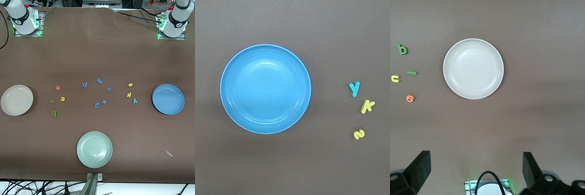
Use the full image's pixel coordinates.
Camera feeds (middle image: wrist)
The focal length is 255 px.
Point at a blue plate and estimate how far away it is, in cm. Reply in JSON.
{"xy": [266, 88], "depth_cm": 56.8}
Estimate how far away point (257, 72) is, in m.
0.560
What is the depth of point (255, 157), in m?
0.613
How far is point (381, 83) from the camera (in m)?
0.574
